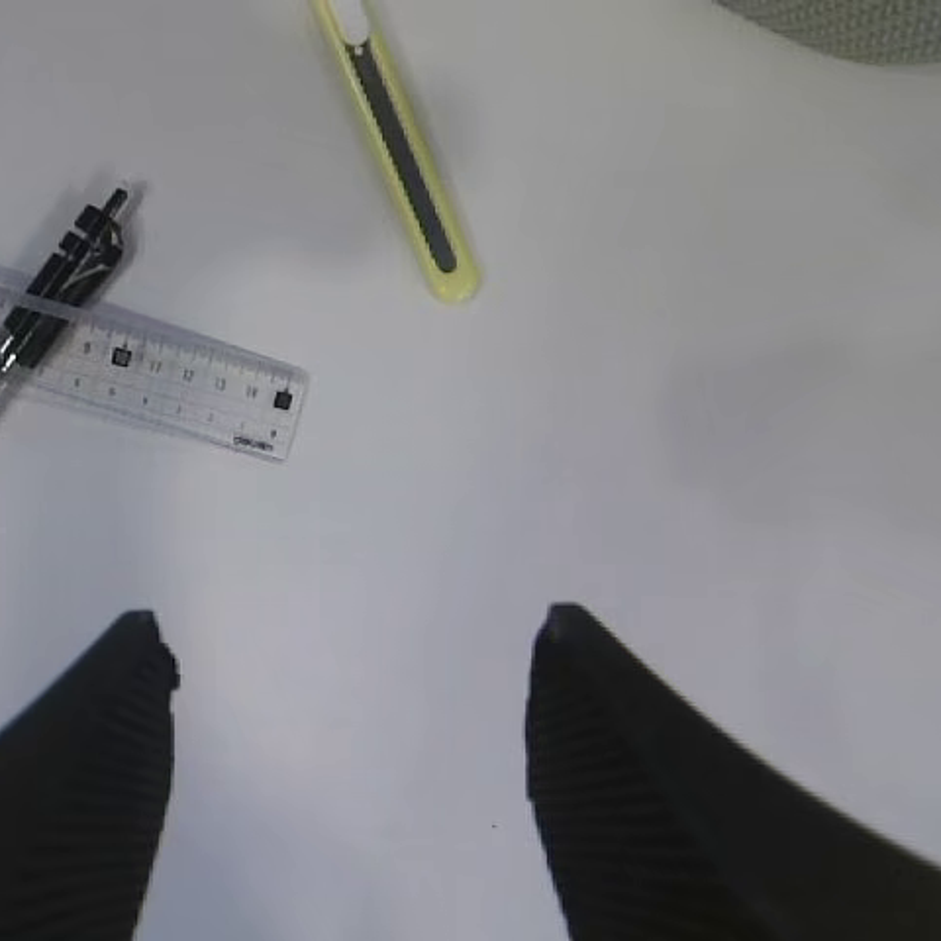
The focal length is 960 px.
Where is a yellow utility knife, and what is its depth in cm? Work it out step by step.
Location: (396, 138)
Edges: (375, 155), (422, 136)
Size in pixels = √((422 - 375)² + (155 - 136)²) = 51 px
Actual size ≈ 1.6 cm
Depth = focal length × actual size / size in pixels = 960 × 1.6 / 51 = 30.1 cm
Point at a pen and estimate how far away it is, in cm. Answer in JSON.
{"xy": [79, 269], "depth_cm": 27.7}
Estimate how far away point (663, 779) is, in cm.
8.0
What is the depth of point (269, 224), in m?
0.292
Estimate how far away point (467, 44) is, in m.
0.296
